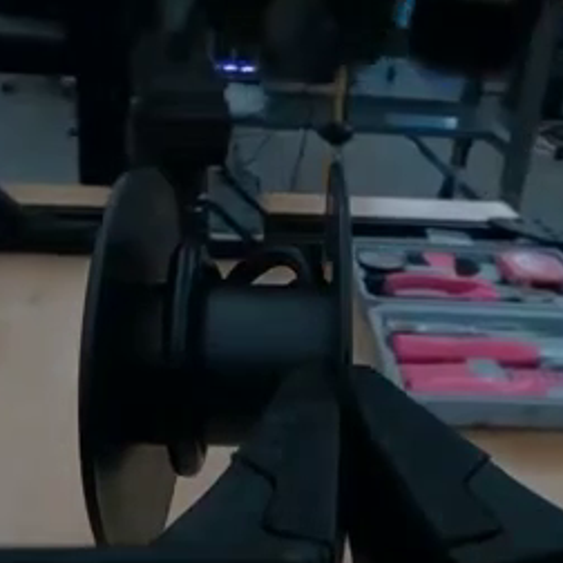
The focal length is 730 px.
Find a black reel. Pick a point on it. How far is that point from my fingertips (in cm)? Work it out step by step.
Where the fingertips would meet: pixel (340, 398), depth ≈ 10.9 cm
Black reel: pixel (197, 340), depth ≈ 12.6 cm
Ahead = object depth − fingertip depth = 12.6 − 10.9 = 1.7 cm
Right of the fingertips ≈ -2.3 cm
Down from the fingertips ≈ -0.7 cm
Total distance = √(ahead² + right² + down²) = √(1.7² + (-2.3)² + (-0.7)²) = 2.9 cm
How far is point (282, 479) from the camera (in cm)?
7.0
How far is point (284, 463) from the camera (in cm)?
7.3
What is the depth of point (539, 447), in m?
0.445
